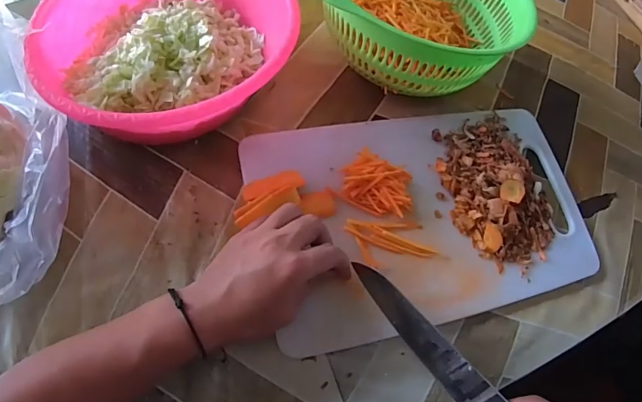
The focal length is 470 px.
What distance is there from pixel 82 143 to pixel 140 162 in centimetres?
6.5

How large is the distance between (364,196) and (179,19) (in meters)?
0.236

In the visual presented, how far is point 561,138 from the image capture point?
0.496 m

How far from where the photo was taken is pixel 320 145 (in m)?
0.428

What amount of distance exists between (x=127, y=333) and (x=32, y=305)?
0.119 metres

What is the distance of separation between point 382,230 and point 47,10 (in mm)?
374

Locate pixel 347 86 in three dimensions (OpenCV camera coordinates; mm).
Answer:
(28, -119, 476)

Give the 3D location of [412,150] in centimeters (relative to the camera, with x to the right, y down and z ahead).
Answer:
(8.8, -4.8, 43.8)

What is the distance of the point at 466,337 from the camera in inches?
14.70

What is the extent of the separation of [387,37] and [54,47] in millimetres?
310

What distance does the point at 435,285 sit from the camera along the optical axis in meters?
0.380

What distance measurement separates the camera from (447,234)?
40.2 centimetres

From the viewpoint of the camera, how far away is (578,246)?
422mm

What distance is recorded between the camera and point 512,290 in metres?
0.391

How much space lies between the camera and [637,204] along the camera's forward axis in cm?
47.8

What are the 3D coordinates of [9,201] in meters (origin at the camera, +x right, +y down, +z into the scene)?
(-0.254, -0.001, 0.319)

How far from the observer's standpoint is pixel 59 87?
1.180ft
